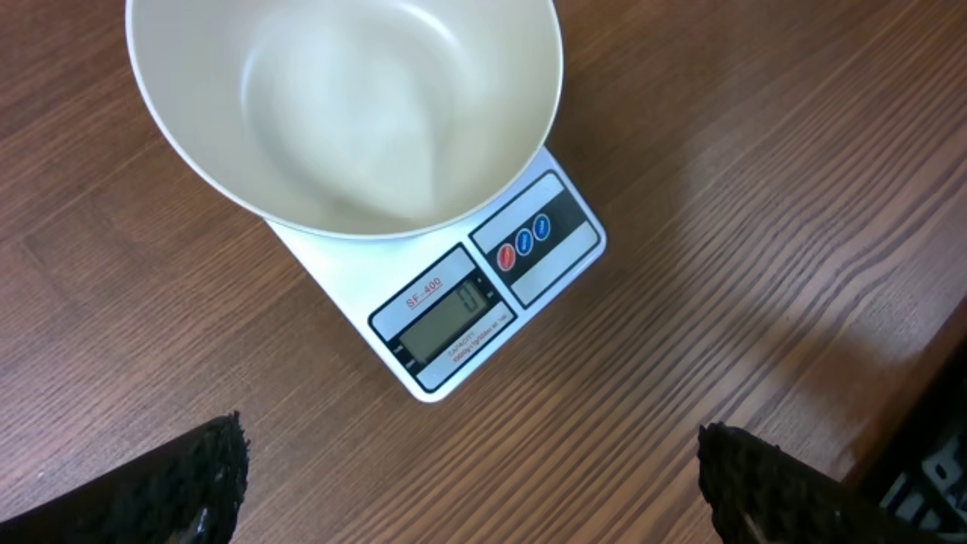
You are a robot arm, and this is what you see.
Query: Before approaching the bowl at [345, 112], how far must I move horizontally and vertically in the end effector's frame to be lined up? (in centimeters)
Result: left 7.2 cm and up 3.6 cm
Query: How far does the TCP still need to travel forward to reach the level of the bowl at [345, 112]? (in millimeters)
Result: roughly 192 mm
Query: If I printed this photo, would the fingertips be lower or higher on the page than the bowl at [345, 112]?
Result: lower
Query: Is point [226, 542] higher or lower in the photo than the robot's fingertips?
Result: lower
